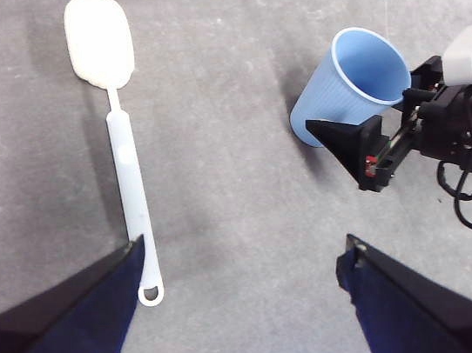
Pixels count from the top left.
How far sideways, vertically and forward or back is the blue cup at pixel 341,91 from the tool tip?
Answer:
Right by 8.6 cm, up by 1.3 cm, forward by 23.8 cm
Relative to my fingertips, how far to the side is the cup brush at pixel 130,185?
Answer:
Left by 9.4 cm
Is the gripper going to be short of the cup brush at pixel 130,185 even after moving 8.8 cm in the direction it points?
Answer:
Yep
